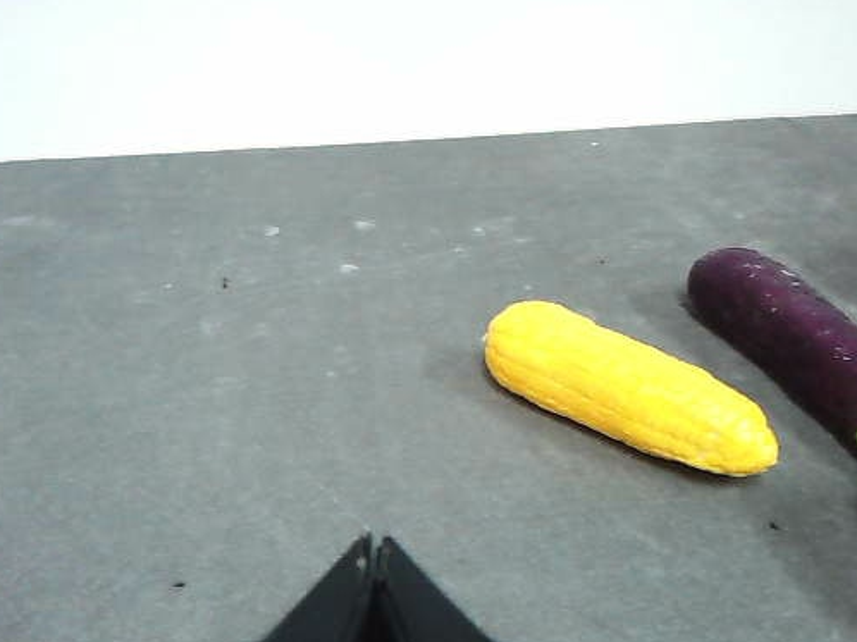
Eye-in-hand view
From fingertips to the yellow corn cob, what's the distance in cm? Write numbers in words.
twenty-two centimetres
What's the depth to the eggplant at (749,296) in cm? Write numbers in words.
thirty-eight centimetres
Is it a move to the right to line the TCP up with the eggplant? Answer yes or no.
yes
